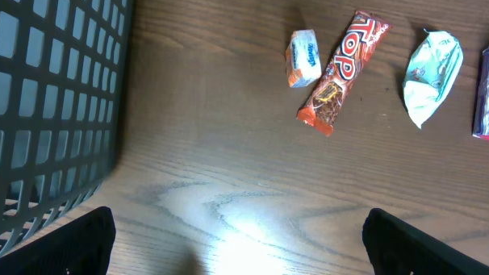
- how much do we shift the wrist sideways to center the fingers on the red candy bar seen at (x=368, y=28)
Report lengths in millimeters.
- Maybe 171 millimeters right.
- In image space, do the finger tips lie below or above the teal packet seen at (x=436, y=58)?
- The finger tips appear below the teal packet seen at (x=436, y=58) in the image.
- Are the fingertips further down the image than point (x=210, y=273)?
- No.
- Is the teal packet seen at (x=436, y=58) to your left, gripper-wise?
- no
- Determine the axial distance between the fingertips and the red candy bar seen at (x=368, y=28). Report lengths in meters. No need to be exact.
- Looks like 0.29 meters.
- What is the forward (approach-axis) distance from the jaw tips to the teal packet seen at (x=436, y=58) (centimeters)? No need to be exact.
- 25 centimeters more.
